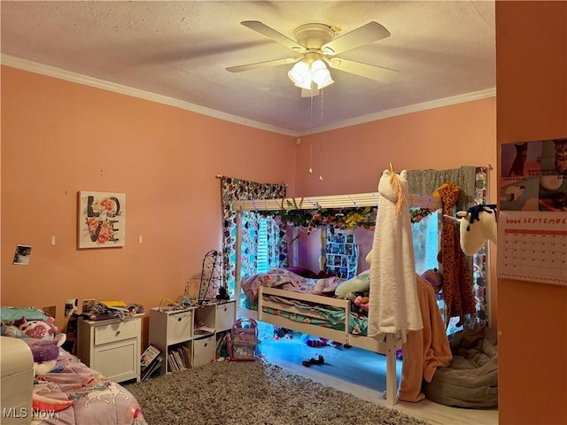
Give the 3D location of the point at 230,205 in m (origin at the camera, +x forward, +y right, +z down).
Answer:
(4.55, -0.60, -0.08)

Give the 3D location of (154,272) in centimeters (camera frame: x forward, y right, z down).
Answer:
(394, -128, 59)

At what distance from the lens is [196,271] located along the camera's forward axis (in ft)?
14.1

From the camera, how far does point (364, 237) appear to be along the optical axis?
4738mm

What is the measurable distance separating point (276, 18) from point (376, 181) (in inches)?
100

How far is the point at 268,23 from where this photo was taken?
2.53 metres

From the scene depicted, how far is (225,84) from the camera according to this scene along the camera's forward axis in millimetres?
3637

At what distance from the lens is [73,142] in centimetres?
343

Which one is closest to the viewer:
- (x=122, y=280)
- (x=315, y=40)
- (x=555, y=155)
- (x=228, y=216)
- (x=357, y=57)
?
(x=555, y=155)

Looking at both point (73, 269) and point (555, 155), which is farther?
point (73, 269)

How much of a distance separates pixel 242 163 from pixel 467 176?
2474 mm

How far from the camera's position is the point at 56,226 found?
3.32 m

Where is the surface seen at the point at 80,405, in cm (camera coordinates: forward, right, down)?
(201, -102, 97)

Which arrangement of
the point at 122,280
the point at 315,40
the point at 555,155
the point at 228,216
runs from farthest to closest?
the point at 228,216
the point at 122,280
the point at 315,40
the point at 555,155

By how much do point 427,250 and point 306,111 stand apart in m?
1.99

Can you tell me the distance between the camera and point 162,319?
12.0 ft

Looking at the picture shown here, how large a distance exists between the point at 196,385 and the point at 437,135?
131 inches

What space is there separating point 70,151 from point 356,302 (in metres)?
2.73

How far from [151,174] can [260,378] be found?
2187 millimetres

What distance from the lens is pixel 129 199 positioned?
376 centimetres

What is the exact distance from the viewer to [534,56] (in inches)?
38.5

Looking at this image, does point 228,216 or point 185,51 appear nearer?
point 185,51

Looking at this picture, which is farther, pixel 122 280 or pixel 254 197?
pixel 254 197
